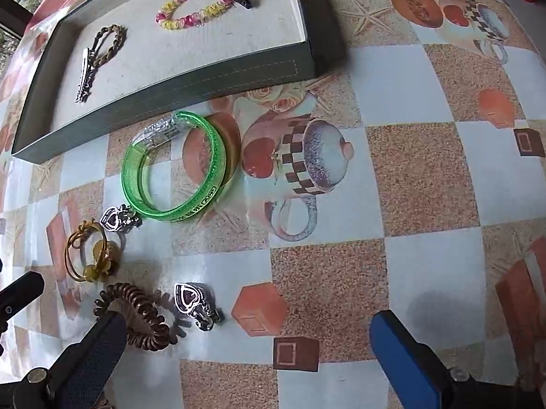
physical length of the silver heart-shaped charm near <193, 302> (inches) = 1.3
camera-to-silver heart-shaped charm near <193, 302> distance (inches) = 6.5
